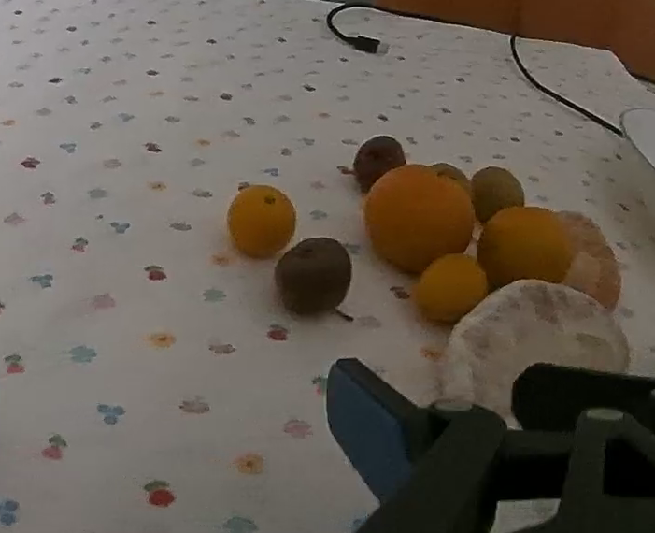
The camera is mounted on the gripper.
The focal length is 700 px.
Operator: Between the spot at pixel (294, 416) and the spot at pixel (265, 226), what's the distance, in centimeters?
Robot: about 7.4 cm
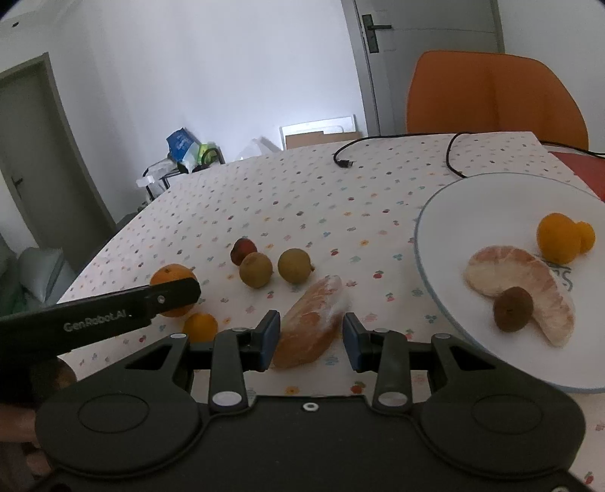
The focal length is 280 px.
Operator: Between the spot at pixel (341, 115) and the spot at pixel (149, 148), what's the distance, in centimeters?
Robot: about 148.8 cm
